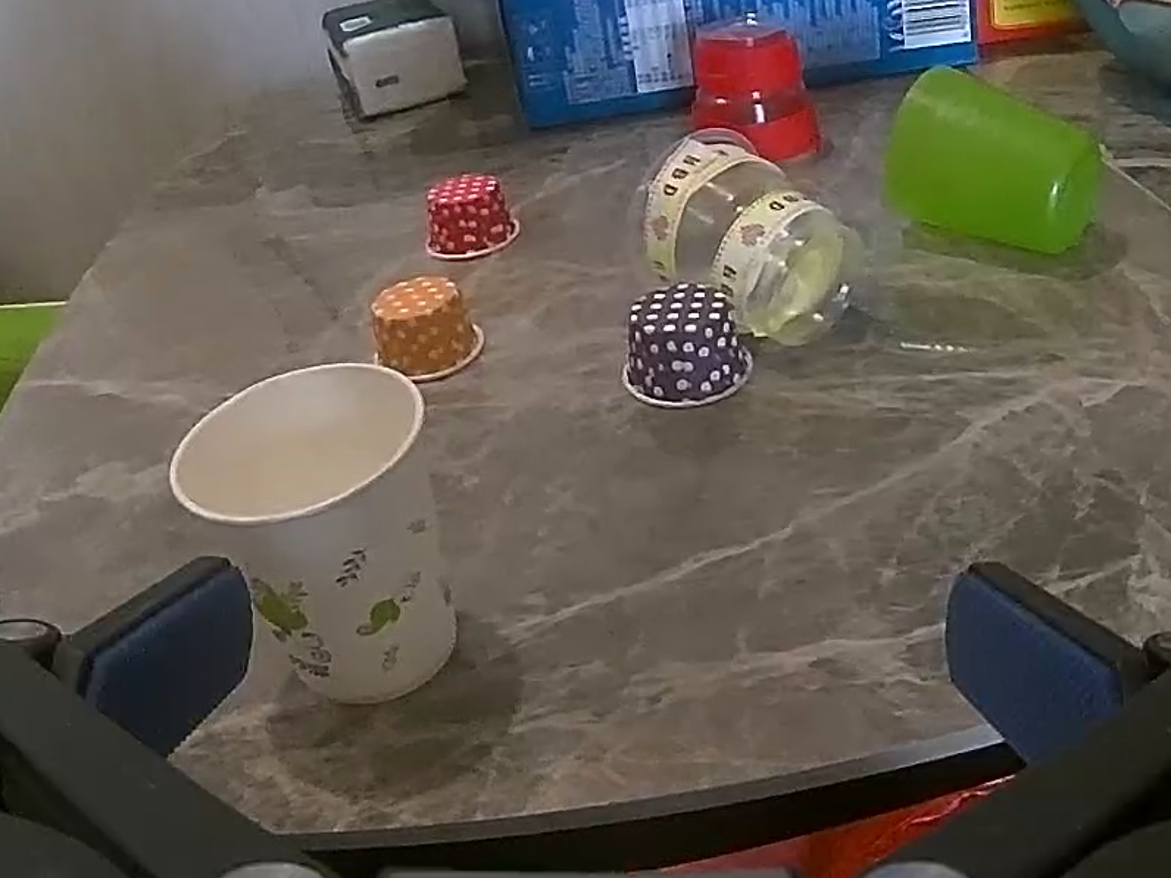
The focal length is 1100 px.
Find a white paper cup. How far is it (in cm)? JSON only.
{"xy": [372, 600], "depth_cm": 28.1}
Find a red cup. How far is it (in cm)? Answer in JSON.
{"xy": [748, 62], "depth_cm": 58.2}
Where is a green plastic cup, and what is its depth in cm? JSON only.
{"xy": [977, 162], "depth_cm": 45.6}
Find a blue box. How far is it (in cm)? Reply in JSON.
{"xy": [600, 43], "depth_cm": 68.8}
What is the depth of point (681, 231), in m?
0.433
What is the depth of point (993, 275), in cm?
45.8
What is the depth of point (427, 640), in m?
0.301
